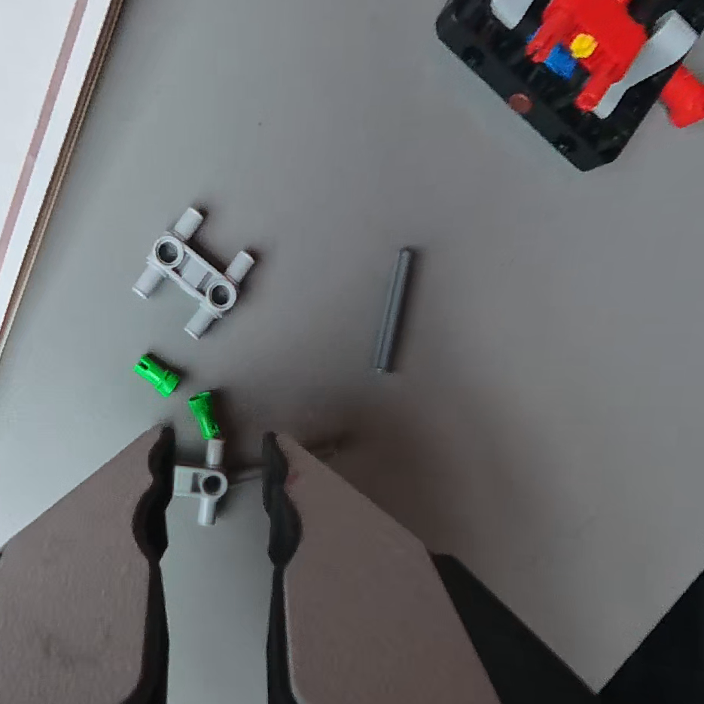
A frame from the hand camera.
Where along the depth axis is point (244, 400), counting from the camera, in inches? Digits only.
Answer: 6.4
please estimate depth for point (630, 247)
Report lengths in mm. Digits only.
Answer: 201
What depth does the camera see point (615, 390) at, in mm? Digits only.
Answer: 202
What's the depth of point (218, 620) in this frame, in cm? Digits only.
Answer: 16.2
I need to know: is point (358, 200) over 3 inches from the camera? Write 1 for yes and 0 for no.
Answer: 1
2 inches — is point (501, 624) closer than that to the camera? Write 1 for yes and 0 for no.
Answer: 0
